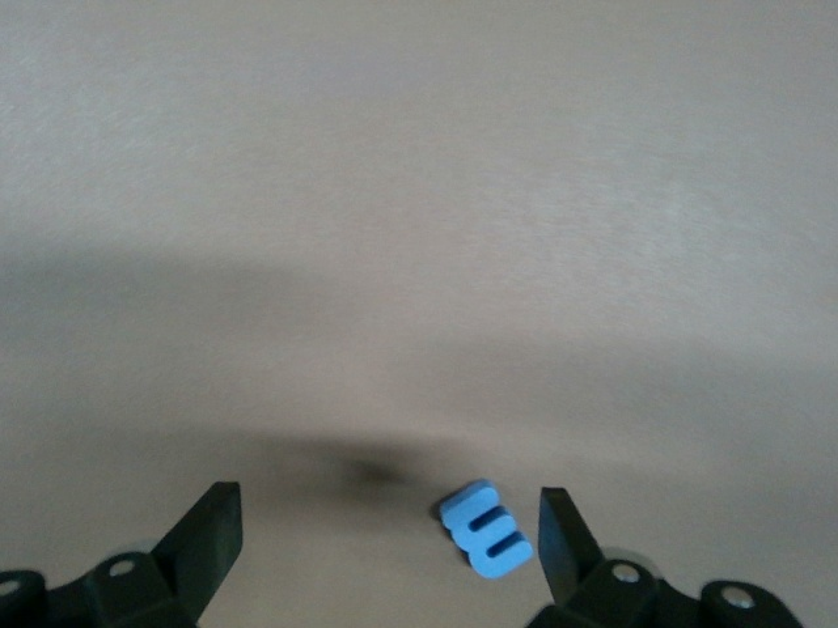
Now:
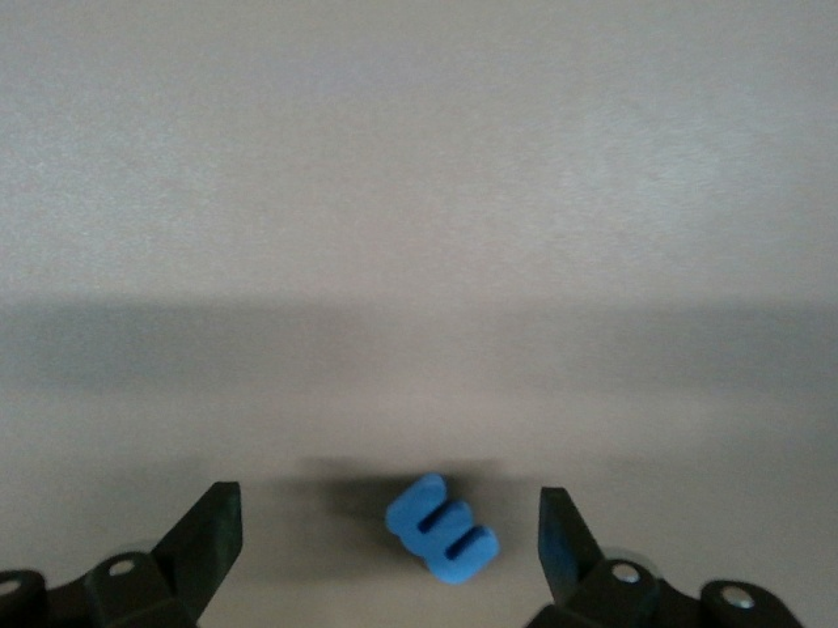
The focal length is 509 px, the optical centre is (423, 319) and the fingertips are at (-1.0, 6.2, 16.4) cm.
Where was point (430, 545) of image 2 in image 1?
[475, 542]
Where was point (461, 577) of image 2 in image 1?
[497, 573]
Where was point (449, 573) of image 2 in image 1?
[487, 569]
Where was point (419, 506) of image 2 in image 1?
[473, 509]
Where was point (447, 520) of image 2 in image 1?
[495, 523]
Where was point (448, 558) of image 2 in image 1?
[488, 555]
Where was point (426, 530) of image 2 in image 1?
[475, 529]
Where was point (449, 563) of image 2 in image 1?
[489, 559]
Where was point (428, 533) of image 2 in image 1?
[477, 532]
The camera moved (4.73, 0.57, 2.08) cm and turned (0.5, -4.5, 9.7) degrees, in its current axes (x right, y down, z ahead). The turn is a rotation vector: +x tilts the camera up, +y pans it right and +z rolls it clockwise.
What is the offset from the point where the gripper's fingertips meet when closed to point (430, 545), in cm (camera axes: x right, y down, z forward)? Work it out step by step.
In image 1: (475, 542)
Lens distortion: small
Corrected for the turn = (475, 542) rotated by (-0.5, 4.5, -9.7) degrees = (554, 535)
Parallax in x = 554 - 430 = 124 px
Pixels from centre = 554 - 423 = 131 px
Depth = (focal length * move right - pixels from centre * move ahead) / parallax = (509 * 4.73 - 131 * 2.08) / 124 = (2407.57 - 272.48) / 124 = 2135.09 / 124 = 17.2 cm
Right of the camera = (x - centre x) * depth / focal length = (430 - 423) * 17.2 / 509 = 0.2 cm
Down from the camera = (y - centre y) * depth / focal length = (545 - 319) * 17.2 / 509 = 7.6 cm
From the fingertips = (right, down, depth) - fingertips = (0.2, 7.6, 17.2) - (-1.0, 6.2, 16.4) = (1.2, 1.4, 0.8) cm
If I closed now, would that point be between the fingertips? maybe
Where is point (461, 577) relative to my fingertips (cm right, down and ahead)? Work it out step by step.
In image 1: (497, 573)
Lens distortion: small
Corrected for the turn = (497, 573) rotated by (-0.5, 4.5, -9.7) degrees = (582, 563)
Parallax in x = 582 - 461 = 121 px
Pixels from centre = 582 - 423 = 159 px
Depth = (focal length * move right - pixels from centre * move ahead) / parallax = (509 * 4.73 - 159 * 2.08) / 121 = (2407.57 - 330.72) / 121 = 2076.85 / 121 = 17.2 cm
Right of the camera = (x - centre x) * depth / focal length = (461 - 423) * 17.2 / 509 = 1.3 cm
Down from the camera = (y - centre y) * depth / focal length = (577 - 319) * 17.2 / 509 = 8.7 cm
From the fingertips = (right, down, depth) - fingertips = (1.3, 8.7, 17.2) - (-1.0, 6.2, 16.4) = (2.3, 2.5, 0.8) cm
If I closed now, would that point be between the fingertips? no
